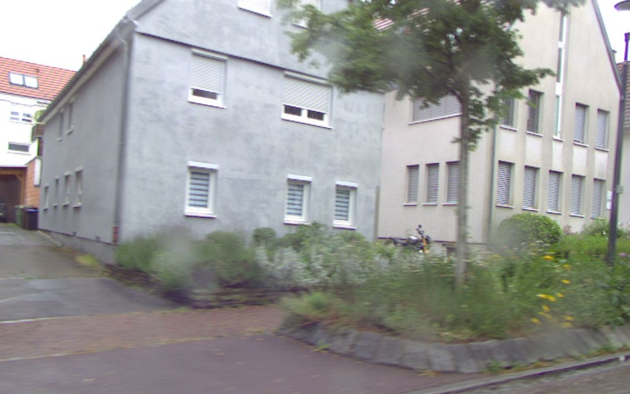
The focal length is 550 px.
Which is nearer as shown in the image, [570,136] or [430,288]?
[430,288]

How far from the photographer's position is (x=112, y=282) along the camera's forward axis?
10.5 meters

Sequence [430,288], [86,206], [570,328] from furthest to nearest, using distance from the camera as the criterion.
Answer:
[86,206]
[570,328]
[430,288]

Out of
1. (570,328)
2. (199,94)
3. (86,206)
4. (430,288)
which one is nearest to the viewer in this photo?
(430,288)

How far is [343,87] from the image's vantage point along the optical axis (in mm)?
7824

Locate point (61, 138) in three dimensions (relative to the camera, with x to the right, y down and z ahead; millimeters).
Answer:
(-9293, -2079, 19325)

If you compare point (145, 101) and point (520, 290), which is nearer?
point (520, 290)

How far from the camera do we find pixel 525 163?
22294 millimetres

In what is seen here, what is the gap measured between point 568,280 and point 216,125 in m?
8.46

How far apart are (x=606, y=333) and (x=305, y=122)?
9.38 m

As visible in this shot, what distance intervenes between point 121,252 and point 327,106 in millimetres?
7261

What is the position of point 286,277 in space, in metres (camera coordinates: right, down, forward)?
(-0.52, 1.36, 9.67)

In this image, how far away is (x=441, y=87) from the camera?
328 inches

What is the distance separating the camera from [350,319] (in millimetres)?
6308

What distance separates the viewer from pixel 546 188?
907 inches

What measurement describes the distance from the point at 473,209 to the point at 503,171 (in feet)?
6.67

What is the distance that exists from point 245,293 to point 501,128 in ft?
48.9

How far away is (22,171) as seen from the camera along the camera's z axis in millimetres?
31342

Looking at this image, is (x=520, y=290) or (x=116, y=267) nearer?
(x=520, y=290)

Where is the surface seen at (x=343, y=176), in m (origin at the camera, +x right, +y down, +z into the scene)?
(0.77, -0.57, 16.10)

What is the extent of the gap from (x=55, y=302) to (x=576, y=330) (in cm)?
709

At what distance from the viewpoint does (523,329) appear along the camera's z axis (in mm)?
6753

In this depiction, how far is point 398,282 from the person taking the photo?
711 cm
